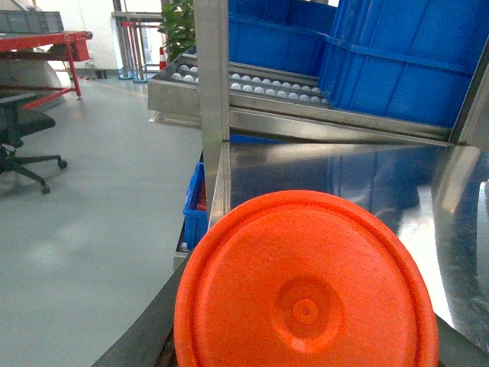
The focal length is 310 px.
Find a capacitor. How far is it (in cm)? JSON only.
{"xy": [306, 291], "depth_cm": 6.4}
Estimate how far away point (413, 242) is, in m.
0.432
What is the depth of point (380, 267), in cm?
6.3
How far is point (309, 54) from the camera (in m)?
1.175
